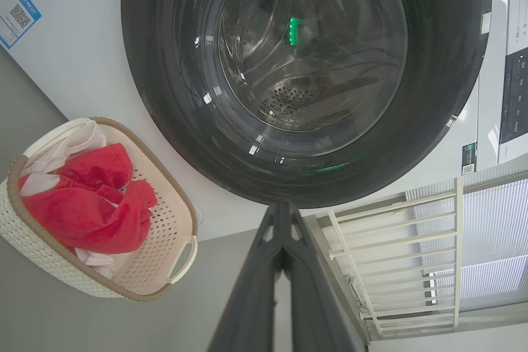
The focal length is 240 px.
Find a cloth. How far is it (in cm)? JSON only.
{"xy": [98, 228], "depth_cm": 34.1}
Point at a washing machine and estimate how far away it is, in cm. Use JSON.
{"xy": [323, 104], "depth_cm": 44.5}
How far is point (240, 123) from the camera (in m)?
0.46
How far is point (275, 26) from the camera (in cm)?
39.4
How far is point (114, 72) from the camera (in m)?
0.41
